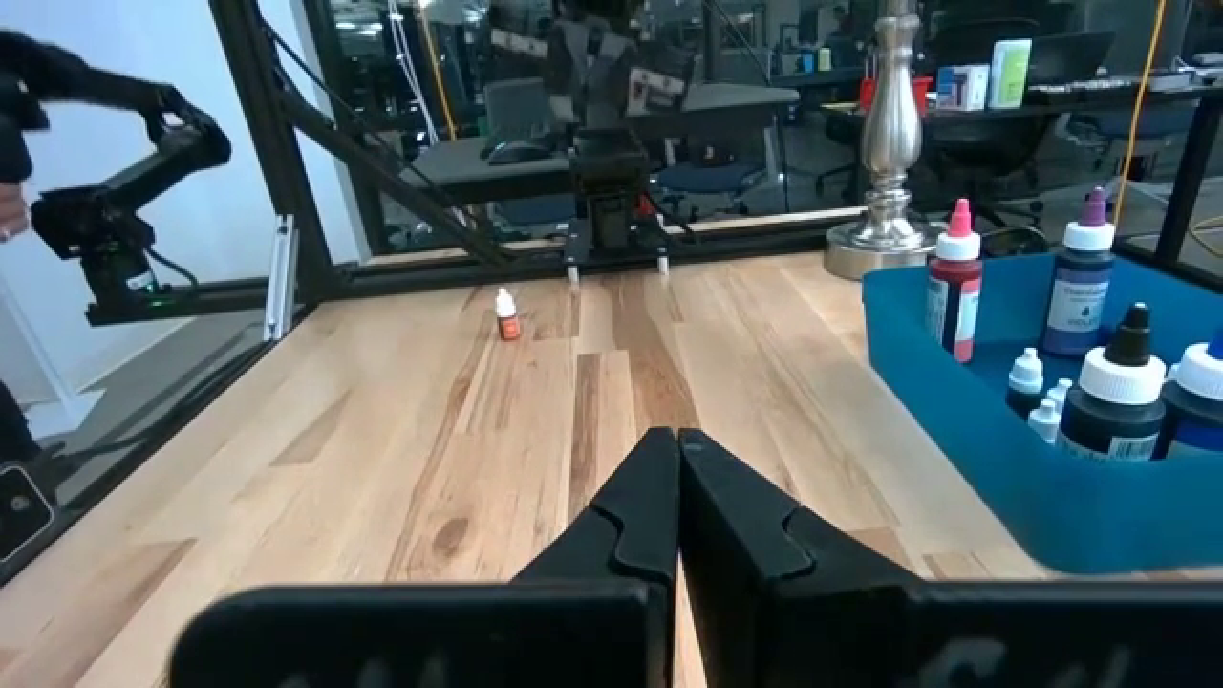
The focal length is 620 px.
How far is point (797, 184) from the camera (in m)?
3.746
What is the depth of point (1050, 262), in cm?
46.5
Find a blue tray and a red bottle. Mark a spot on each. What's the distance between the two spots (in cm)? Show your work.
Blue tray: pixel (1101, 516), depth ≈ 25.9 cm
Red bottle: pixel (952, 293), depth ≈ 43.9 cm
Gap across the image ≈ 11.5 cm
Depth gap = 43.9 − 25.9 = 18.0 cm
Straight-line distance = √(gap across the image² + depth gap²) = √(11.5² + 18.0²) = 21.4 cm
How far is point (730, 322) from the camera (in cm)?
57.9
